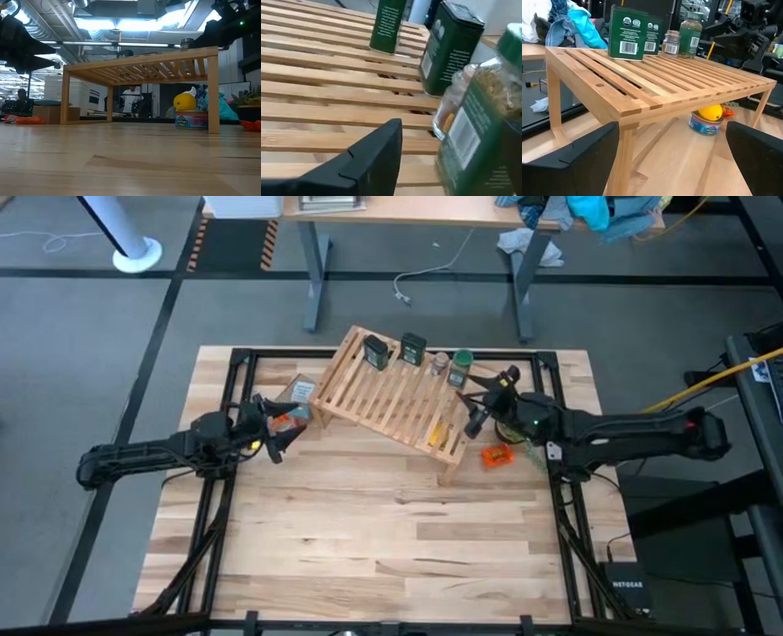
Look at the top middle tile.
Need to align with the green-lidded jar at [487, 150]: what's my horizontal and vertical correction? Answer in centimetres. Right: 2.2 cm, down: 2.0 cm.
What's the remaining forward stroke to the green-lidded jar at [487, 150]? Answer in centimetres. 1.4 cm.
